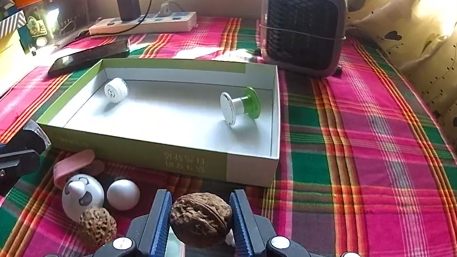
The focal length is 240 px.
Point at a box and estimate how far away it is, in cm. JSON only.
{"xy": [247, 165], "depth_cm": 17.6}
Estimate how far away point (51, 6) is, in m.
0.497
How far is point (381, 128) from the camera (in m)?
0.231
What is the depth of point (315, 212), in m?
0.169
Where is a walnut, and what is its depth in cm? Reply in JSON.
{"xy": [200, 218], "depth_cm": 10.2}
